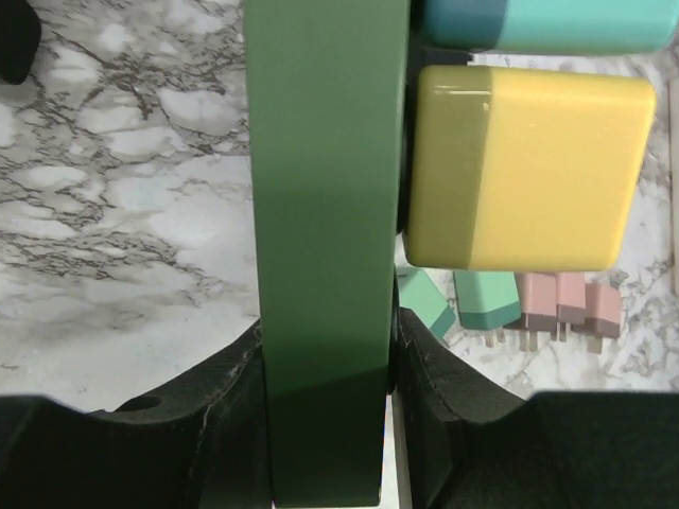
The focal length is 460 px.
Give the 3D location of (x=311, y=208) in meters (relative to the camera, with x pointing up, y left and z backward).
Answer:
(0.008, 0.005, -0.085)

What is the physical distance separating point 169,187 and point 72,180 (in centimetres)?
4.1

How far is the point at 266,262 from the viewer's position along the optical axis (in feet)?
0.291

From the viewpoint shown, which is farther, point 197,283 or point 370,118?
point 197,283

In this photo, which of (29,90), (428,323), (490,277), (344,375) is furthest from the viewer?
(490,277)

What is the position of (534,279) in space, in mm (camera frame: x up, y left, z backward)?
(-19, -149, -343)

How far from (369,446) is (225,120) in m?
0.196

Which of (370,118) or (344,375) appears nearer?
(370,118)

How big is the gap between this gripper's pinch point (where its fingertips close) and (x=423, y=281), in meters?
0.143

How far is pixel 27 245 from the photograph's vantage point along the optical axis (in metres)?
0.200

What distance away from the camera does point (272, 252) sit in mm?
88

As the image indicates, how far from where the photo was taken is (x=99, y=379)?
211 mm

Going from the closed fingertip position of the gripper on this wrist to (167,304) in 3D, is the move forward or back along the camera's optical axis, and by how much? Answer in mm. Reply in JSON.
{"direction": "forward", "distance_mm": 79}

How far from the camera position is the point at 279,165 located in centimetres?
8.1

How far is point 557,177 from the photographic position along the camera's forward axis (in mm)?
86

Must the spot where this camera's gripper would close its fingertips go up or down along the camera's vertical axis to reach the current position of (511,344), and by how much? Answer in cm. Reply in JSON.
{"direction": "down", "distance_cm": 5.2}

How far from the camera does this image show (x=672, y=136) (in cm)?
53.7

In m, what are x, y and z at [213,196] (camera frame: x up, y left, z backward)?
(0.030, 0.065, -0.243)

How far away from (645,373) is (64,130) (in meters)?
0.563

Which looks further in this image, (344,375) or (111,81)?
(111,81)

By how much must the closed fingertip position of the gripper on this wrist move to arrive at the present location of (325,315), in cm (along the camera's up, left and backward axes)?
(0.8, 0.4, 5.5)

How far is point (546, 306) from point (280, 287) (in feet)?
1.016

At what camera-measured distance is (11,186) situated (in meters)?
0.198

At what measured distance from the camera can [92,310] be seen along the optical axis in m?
0.211

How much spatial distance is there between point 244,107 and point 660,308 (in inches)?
20.23

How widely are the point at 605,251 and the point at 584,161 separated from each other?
2.1 centimetres

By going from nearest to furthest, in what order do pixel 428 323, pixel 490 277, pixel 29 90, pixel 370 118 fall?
pixel 370 118
pixel 29 90
pixel 428 323
pixel 490 277
